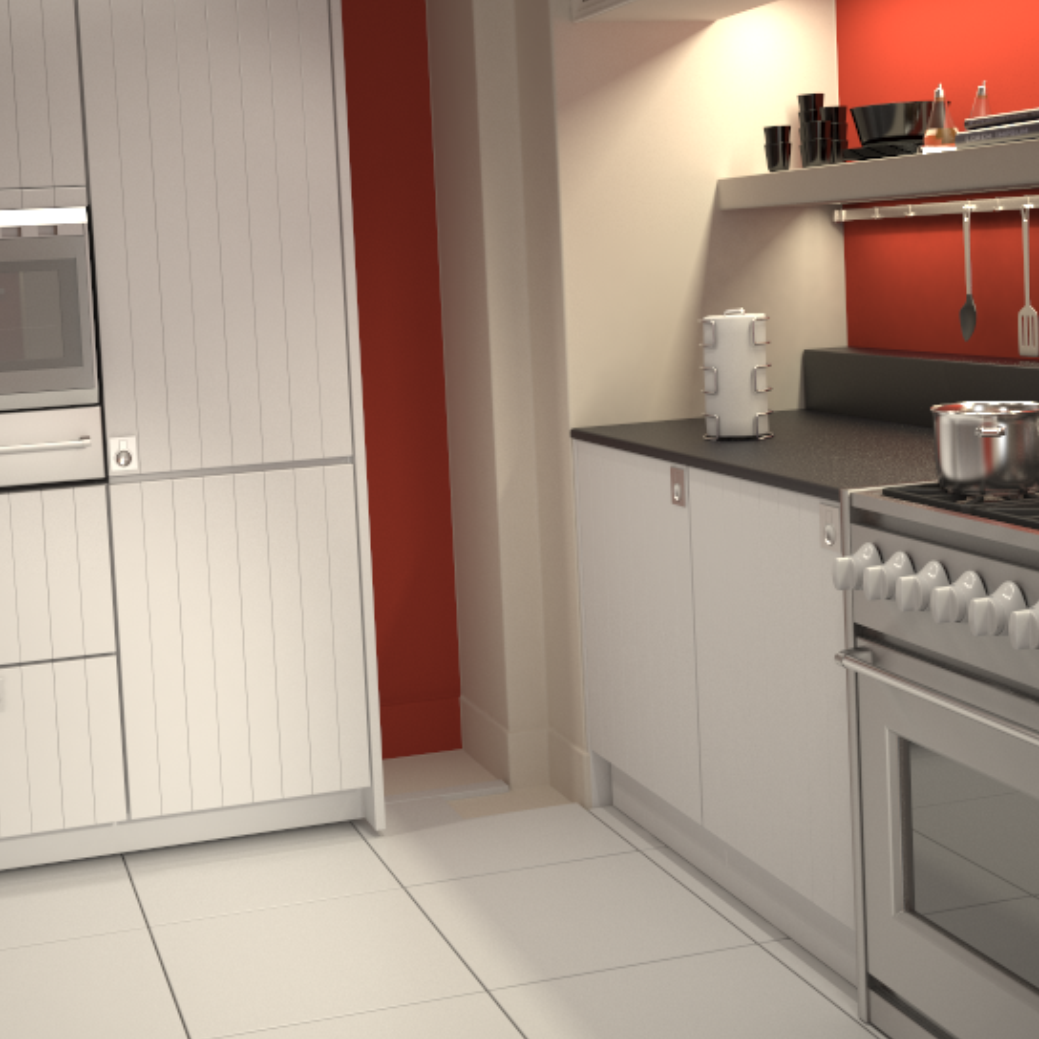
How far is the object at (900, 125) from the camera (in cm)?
406.3
